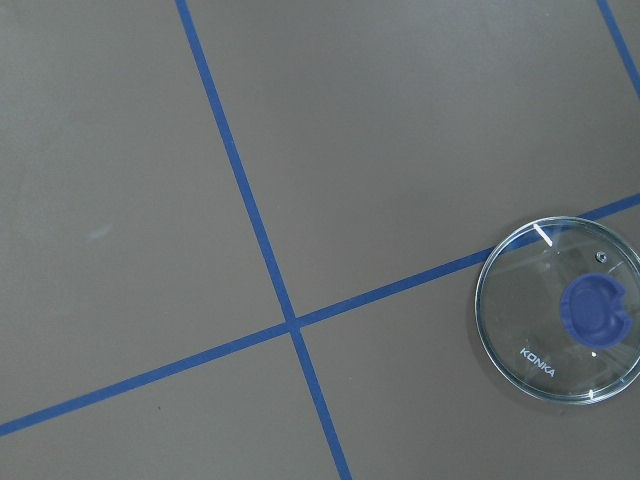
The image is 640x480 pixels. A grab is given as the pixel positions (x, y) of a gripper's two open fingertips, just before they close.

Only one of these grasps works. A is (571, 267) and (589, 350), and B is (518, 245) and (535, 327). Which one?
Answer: A

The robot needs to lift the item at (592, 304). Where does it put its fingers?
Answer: [[573, 355], [578, 263]]

